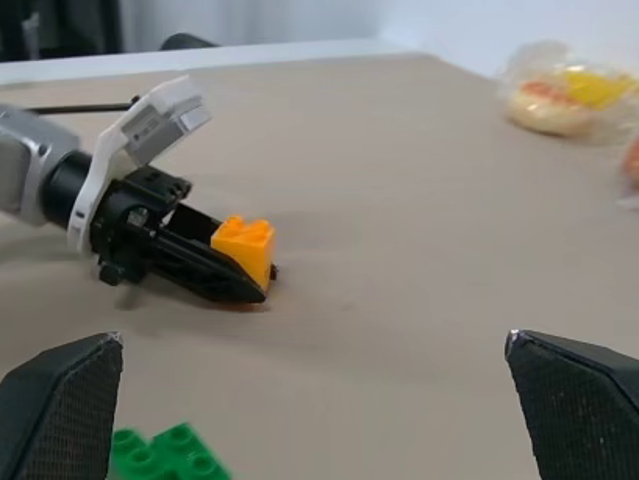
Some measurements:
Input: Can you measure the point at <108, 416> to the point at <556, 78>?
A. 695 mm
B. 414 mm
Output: A
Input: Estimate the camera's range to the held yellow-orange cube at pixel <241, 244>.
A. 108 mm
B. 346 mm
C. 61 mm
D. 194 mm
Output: B
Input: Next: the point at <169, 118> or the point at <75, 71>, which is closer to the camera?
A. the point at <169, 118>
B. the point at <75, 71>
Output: A
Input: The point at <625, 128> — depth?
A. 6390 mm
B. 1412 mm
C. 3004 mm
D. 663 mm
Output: D
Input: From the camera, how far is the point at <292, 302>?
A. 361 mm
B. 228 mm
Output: A
